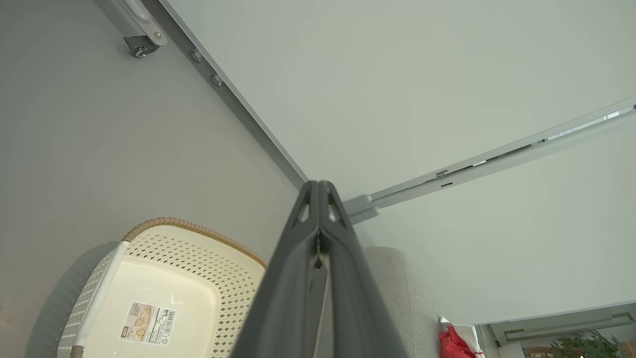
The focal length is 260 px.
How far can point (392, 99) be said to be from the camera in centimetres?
75.2

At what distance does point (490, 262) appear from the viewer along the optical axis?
3.485ft

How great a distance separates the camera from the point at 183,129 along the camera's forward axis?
675 millimetres

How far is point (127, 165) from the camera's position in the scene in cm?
51.7

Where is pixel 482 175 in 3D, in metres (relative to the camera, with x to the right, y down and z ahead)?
(0.532, -0.013, 0.844)

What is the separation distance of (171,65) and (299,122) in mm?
399

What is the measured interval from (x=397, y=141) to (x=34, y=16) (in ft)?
2.950

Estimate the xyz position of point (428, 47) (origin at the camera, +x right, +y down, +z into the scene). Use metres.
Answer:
(0.277, -0.331, 0.667)

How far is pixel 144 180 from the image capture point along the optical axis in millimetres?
536

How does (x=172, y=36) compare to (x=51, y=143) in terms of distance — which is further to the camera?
(x=172, y=36)

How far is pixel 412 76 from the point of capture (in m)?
0.711

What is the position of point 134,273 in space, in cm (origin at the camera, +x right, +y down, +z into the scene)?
(-33.0, 17.0, 44.0)

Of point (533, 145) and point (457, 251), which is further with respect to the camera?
point (457, 251)

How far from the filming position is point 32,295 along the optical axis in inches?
12.78

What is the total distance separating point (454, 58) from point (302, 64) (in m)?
0.393

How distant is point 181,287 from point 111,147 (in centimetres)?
31.6

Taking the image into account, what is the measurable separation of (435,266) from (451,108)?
2.326 feet

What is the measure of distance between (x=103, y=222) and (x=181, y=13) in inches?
23.00

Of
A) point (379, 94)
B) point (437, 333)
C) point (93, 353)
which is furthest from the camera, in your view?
point (379, 94)

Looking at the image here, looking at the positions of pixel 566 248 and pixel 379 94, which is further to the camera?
pixel 566 248

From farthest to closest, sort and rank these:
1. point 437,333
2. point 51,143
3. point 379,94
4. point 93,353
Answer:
point 379,94
point 437,333
point 51,143
point 93,353

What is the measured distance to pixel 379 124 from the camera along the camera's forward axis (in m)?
0.800

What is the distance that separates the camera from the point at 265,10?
0.670 meters
